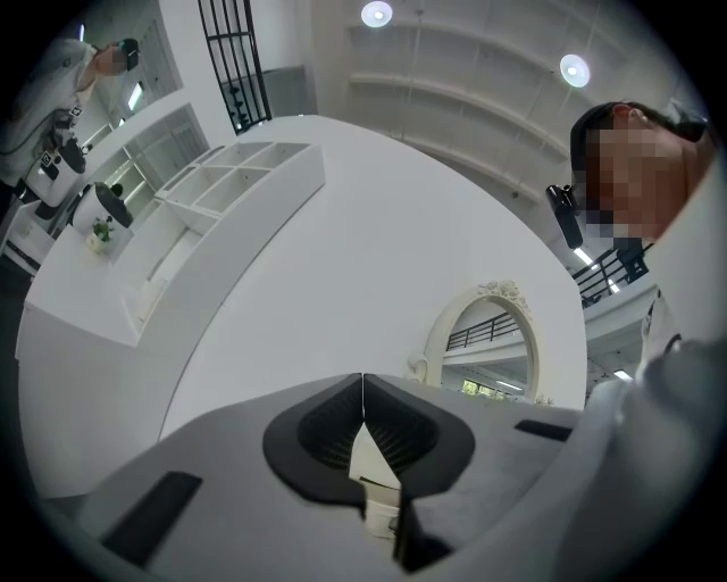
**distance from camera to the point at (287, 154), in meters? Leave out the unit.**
0.789

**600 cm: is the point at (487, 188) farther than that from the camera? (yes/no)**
no

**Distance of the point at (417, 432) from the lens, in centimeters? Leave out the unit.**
6.2

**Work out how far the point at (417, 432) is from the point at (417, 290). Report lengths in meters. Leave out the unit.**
0.626

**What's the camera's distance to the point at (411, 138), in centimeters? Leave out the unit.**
347.7

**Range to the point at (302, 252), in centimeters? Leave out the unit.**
71.1

